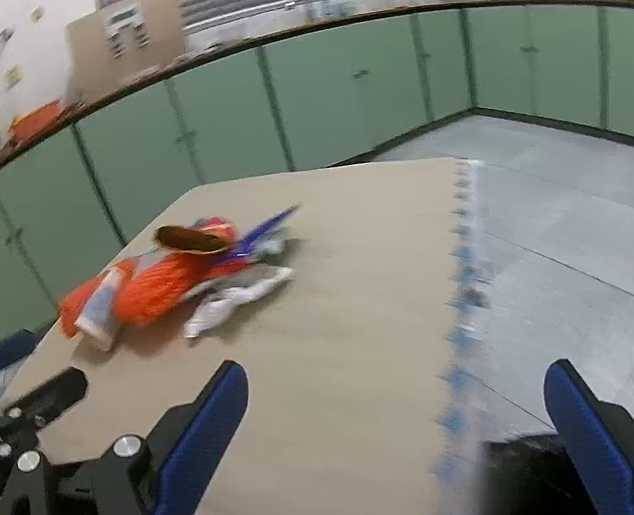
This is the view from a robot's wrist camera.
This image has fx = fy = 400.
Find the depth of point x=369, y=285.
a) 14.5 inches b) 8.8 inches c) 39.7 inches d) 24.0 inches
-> a
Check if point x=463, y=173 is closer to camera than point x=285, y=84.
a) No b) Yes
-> b
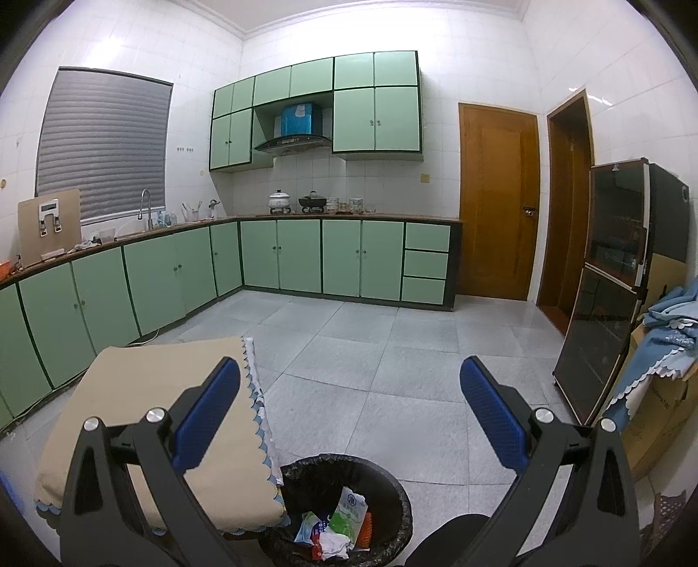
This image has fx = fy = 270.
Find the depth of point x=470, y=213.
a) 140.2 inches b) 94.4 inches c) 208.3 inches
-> b
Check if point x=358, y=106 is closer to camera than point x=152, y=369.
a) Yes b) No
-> b
